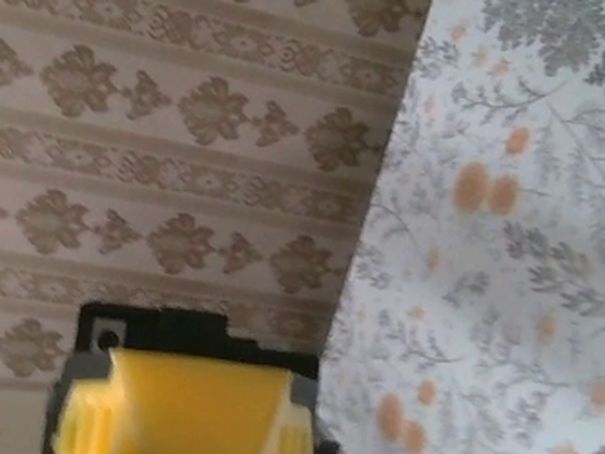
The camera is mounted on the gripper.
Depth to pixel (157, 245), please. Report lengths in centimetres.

It's roughly 73.0 centimetres from the lens.

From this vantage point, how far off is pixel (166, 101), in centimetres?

I'd say 69.1 centimetres.

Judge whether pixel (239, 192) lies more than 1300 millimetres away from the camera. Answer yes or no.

no

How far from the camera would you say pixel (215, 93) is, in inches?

It's roughly 27.8 inches from the lens.

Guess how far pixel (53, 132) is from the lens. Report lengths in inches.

The depth is 26.1 inches.

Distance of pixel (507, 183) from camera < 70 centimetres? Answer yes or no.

yes

